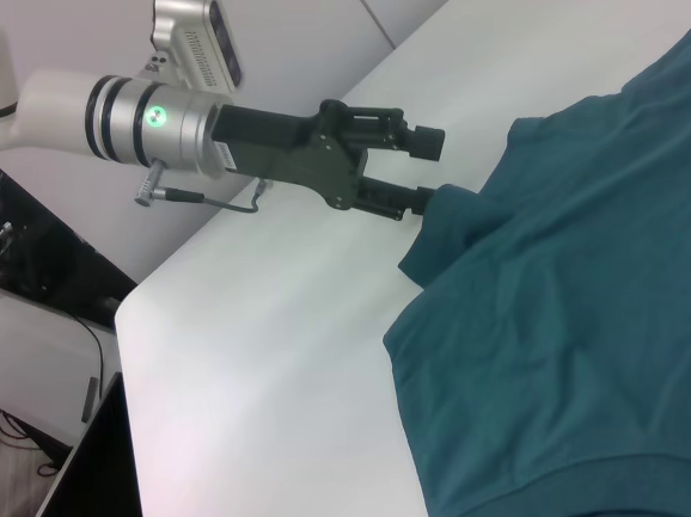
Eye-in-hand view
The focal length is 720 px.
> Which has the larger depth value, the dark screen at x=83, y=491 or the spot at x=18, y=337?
the spot at x=18, y=337
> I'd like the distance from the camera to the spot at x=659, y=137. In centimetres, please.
about 42.5 cm
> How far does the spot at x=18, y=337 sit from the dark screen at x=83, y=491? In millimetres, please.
about 1018 mm
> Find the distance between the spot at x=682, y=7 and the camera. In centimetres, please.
about 50.7 cm
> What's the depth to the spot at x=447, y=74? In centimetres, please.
about 67.0 cm
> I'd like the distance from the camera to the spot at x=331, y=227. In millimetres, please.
about 613 mm
